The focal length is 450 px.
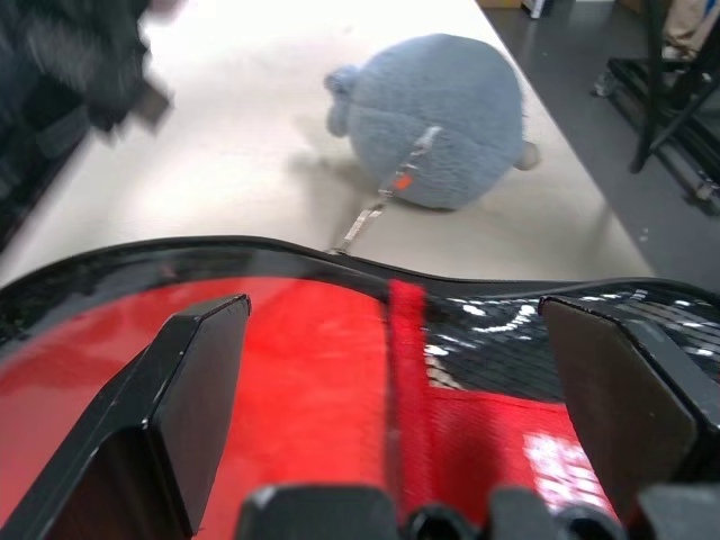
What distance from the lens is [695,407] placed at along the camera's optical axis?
0.199 feet

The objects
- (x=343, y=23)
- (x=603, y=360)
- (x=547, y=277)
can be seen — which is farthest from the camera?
(x=343, y=23)

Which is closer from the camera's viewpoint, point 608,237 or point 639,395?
point 639,395

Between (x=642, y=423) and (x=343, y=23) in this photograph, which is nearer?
(x=642, y=423)

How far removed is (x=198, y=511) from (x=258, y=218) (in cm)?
19.1

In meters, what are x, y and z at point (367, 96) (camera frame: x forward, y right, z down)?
(0.211, 0.003, -0.084)

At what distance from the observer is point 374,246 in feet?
0.73

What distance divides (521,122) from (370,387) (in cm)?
14.6

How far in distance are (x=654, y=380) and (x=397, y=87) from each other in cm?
17.2

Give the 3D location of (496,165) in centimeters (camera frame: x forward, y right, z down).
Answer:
(21.6, 6.6, -5.2)

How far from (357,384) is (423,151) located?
118 mm

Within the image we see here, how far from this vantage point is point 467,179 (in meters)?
0.22

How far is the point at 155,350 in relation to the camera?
0.233ft

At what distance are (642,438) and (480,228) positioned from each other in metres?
0.18

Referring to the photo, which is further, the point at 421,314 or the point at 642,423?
the point at 421,314

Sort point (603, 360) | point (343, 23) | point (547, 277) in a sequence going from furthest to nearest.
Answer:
point (343, 23) → point (547, 277) → point (603, 360)

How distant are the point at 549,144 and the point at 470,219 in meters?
0.10

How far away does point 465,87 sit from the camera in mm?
198

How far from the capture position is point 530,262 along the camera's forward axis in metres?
0.22

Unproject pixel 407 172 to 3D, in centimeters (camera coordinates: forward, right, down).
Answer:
(22.2, 2.4, -5.0)

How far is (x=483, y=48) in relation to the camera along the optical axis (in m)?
0.20

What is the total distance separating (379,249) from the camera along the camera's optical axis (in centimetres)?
22.3

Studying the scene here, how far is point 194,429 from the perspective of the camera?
0.226 feet
